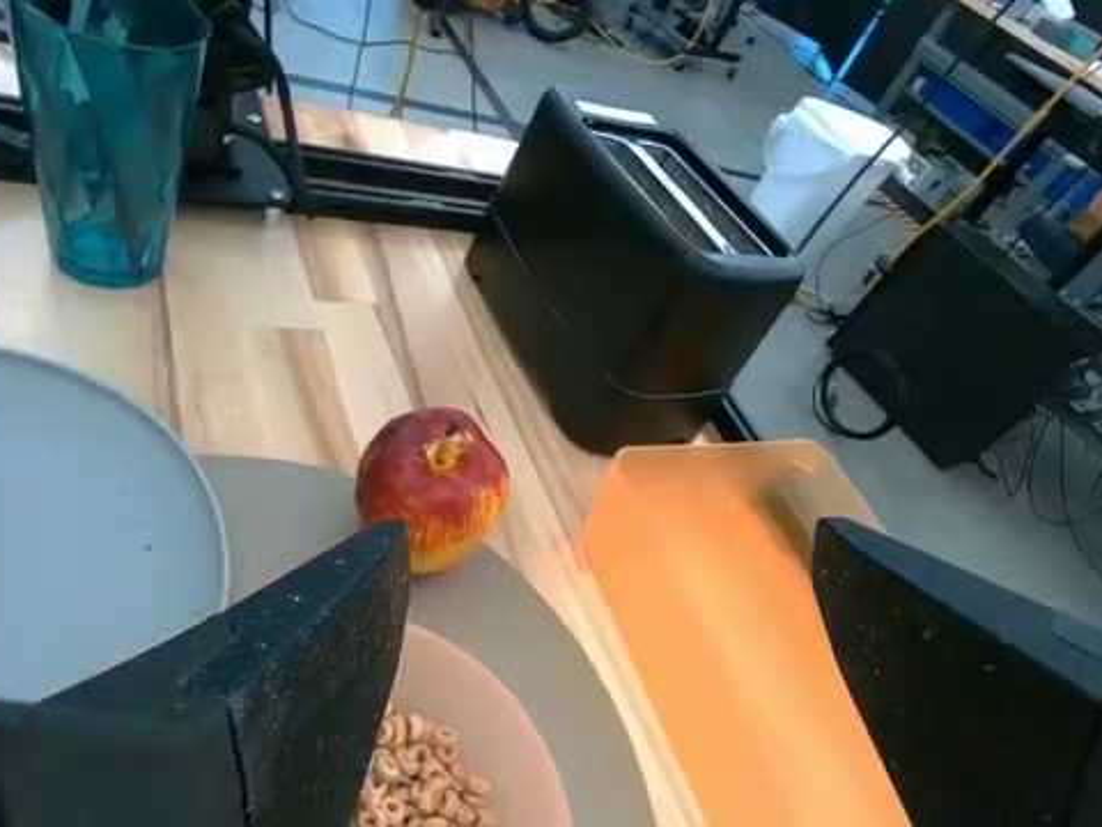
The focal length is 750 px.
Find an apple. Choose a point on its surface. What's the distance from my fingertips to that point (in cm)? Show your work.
Where the fingertips would meet: at (622, 546), depth ≈ 10.9 cm
Apple: at (430, 469), depth ≈ 34.7 cm
Ahead = object depth − fingertip depth = 34.7 − 10.9 = 23.8 cm
Right of the fingertips ≈ -6.6 cm
Down from the fingertips ≈ 0.5 cm
Straight-line distance = √(ahead² + right² + down²) = √(23.8² + (-6.6)² + 0.5²) = 24.7 cm
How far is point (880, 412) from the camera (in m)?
2.475
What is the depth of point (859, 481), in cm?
216.6
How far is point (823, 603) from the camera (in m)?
0.104
